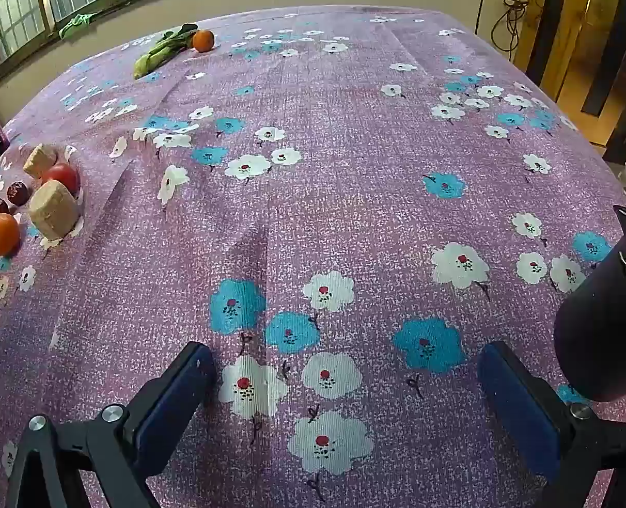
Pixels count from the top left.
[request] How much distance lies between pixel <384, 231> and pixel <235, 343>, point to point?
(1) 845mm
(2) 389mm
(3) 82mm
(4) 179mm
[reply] 3
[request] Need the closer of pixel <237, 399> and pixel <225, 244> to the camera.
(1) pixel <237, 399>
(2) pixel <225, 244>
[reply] 1
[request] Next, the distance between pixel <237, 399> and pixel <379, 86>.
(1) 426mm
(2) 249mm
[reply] 2
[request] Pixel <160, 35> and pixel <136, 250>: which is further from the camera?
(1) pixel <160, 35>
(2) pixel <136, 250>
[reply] 1
